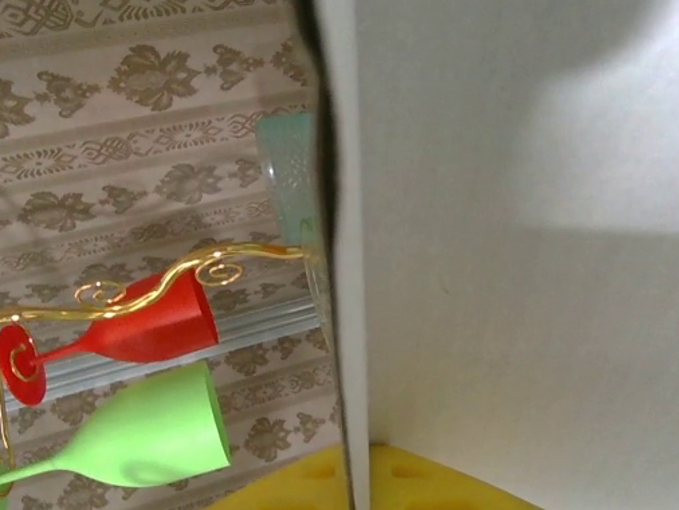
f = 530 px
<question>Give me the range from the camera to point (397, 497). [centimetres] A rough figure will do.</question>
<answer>7 cm</answer>
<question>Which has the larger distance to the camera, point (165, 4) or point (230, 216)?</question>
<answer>point (230, 216)</answer>
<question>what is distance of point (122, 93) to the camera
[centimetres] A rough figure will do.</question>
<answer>45 cm</answer>
